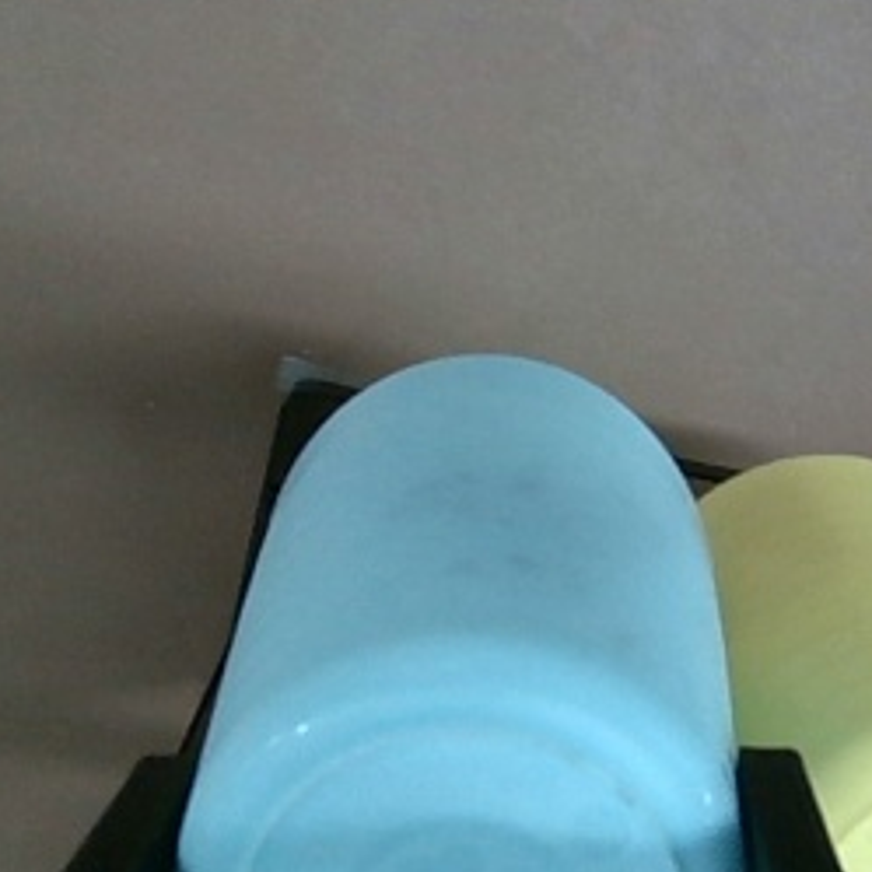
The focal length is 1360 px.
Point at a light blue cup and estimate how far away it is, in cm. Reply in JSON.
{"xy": [464, 828], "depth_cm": 12.4}
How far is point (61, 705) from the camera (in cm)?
33.5
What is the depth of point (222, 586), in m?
0.34
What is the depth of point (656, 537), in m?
0.16
